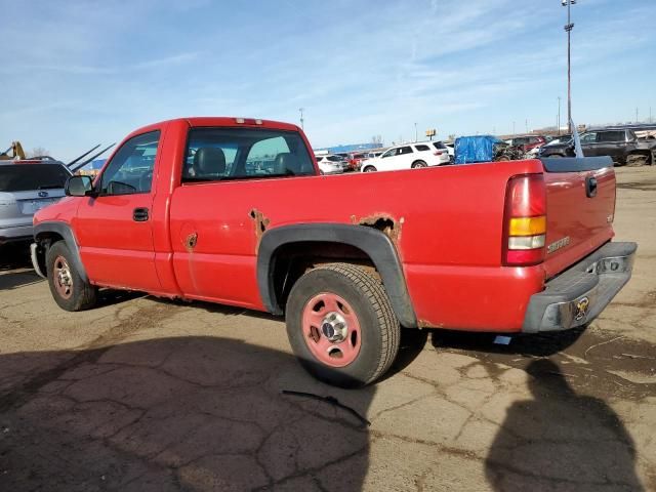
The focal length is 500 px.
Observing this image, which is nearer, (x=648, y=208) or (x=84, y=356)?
(x=84, y=356)

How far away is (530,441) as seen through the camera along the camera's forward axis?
259cm

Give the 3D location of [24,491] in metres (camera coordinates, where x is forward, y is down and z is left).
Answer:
(2.40, 1.18, 1.46)

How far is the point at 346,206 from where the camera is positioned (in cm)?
296

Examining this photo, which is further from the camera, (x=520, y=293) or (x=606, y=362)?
(x=606, y=362)

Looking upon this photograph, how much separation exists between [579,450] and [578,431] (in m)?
0.19

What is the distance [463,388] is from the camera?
3213 mm

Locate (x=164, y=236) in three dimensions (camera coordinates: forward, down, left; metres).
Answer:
(3.99, -0.08, 1.30)

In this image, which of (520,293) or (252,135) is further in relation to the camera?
(252,135)

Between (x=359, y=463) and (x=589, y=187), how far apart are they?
2.20 meters

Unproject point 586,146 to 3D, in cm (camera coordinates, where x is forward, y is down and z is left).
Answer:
(2303, -460, -1190)

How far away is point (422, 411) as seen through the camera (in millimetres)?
2955

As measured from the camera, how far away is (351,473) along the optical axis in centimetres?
242

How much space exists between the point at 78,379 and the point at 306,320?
1.80 meters

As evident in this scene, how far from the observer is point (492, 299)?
2.60m

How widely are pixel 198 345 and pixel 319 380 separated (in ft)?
4.36

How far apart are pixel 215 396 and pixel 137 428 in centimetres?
53

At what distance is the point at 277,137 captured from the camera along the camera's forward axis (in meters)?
4.94

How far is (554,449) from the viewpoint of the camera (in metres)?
2.50

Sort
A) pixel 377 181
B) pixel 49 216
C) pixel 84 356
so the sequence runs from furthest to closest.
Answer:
pixel 49 216, pixel 84 356, pixel 377 181

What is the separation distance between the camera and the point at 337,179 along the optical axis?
3.03 metres

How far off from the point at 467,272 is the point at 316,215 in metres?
0.98

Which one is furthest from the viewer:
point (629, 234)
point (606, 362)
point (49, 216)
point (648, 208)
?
point (648, 208)
